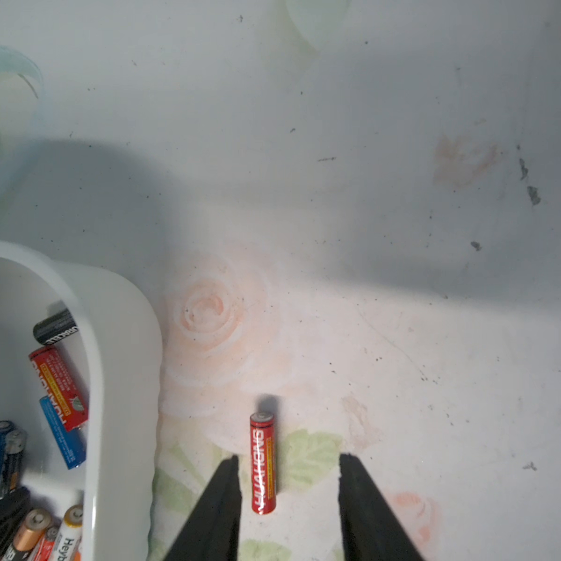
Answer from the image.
The approach depth from the fingertips to the black-and-copper battery at x=39, y=519 is about 53 mm.
In the wrist camera view, aligning the jaws with the black-and-copper battery at x=39, y=519 takes a move of 152 mm left and 123 mm down.
The sideways correction needed to align the end effector with the slim red cylindrical battery at x=263, y=419 is 9 mm left.
To be level with the slim red cylindrical battery at x=263, y=419, the gripper must still advance 58 mm.
